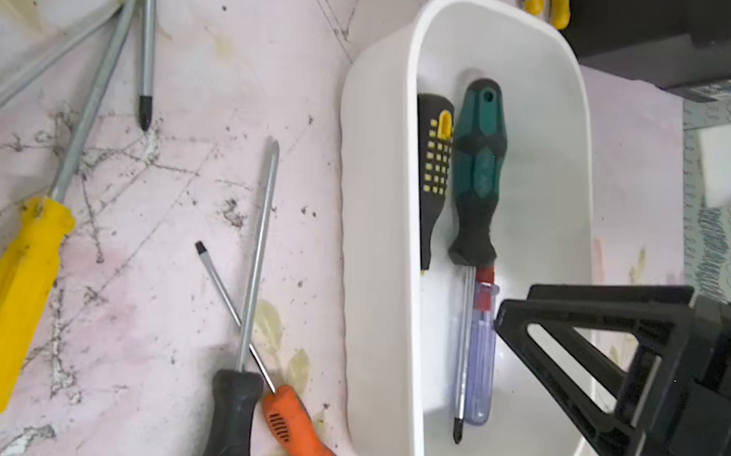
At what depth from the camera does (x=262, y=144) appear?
0.26 meters

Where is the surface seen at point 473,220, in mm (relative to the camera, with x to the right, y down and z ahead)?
(64, -4, 323)

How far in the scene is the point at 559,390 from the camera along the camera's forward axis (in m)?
0.23

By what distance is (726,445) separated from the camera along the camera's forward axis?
189 mm

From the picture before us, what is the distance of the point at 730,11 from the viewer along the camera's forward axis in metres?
0.34

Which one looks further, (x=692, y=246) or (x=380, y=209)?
(x=692, y=246)

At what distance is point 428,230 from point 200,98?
13.3 cm

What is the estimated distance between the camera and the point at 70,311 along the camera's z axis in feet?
0.69

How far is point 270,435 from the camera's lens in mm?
265

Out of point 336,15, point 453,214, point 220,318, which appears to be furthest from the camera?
point 453,214

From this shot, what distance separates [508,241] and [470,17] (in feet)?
0.50

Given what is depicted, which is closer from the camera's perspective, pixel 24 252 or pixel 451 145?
pixel 24 252

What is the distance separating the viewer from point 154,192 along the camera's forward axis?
0.23 meters

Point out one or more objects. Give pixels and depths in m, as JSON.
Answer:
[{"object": "storage box", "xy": [374, 231], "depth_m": 0.260}, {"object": "long black-handled screwdriver", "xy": [229, 437], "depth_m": 0.231}, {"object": "yellow-handled screwdriver", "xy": [7, 307], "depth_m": 0.182}]

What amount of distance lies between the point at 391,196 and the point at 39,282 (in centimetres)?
13.7

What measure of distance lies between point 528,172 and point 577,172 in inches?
1.32

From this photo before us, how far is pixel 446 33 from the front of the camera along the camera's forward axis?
30.0cm

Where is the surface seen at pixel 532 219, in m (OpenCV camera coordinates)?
(0.112, -0.005, 0.365)
